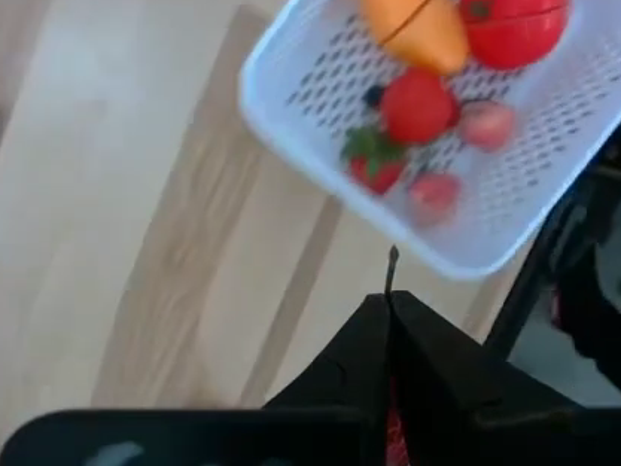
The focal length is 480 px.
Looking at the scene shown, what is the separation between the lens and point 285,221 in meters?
0.296

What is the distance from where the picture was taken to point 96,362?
0.303m

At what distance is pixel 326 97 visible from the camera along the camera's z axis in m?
0.282

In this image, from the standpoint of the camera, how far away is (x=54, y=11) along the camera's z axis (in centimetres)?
26.1

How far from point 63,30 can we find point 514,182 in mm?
254

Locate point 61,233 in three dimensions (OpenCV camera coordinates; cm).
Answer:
(-14.2, 0.0, 28.5)

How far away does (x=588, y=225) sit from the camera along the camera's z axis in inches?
11.78

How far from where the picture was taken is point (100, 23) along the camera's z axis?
0.868ft

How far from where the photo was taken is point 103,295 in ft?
0.966

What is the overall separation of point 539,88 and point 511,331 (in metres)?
0.159

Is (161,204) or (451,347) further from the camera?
(161,204)

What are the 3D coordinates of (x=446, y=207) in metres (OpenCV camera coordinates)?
(0.081, -0.015, 0.281)

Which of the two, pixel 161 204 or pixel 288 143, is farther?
pixel 161 204

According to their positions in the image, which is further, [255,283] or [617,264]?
[617,264]

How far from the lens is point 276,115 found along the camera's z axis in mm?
276

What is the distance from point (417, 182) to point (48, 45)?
0.218 m

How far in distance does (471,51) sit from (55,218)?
0.825 ft

